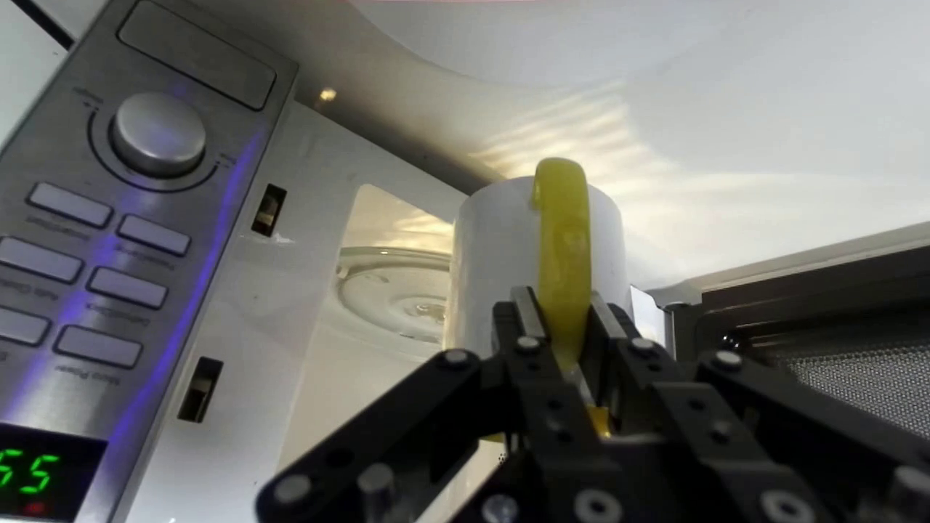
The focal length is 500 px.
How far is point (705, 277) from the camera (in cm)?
40.8
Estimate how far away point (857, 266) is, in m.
0.328
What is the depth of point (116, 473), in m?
0.162
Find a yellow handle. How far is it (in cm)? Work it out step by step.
Position in the image: (560, 184)
Endpoints: (558, 158), (567, 370)
Apparent size = √((567 − 558)² + (370 − 158)²) = 212 px
Actual size ≈ 7.3 cm
Distance from the camera = focal length × actual size / apparent size = 500 × 7.3 / 212 = 17.2 cm
